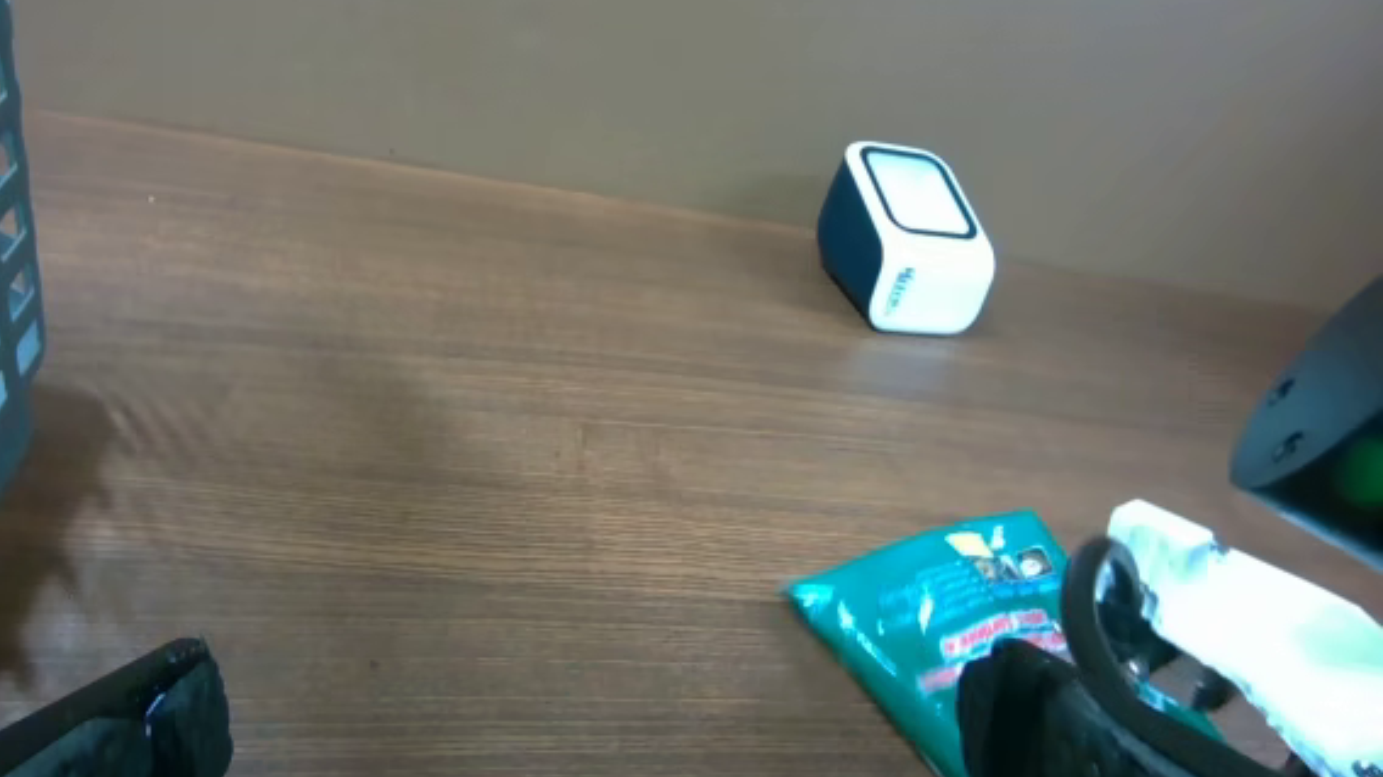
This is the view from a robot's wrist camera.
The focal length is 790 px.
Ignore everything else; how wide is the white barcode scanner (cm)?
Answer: 11.9
